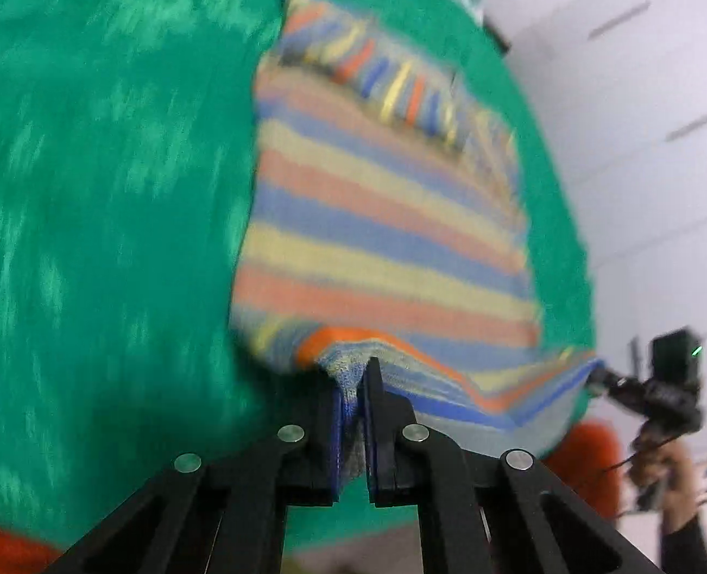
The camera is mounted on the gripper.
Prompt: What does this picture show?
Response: A black gripper holds the edge of a striped piece of fabric over a green cloth surface, while a hand at the right holds another black device at the fabric's corner.

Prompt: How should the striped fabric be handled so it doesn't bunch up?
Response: Grip it gently by its edges and keep it lightly stretched while moving it.

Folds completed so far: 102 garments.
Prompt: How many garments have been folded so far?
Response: So far, 102 garments have been folded.

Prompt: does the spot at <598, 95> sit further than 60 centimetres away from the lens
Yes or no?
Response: yes

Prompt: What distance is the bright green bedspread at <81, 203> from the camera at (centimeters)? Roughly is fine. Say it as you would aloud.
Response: twelve centimetres

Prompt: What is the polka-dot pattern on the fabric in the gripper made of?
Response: It has stripes, not polka dots.

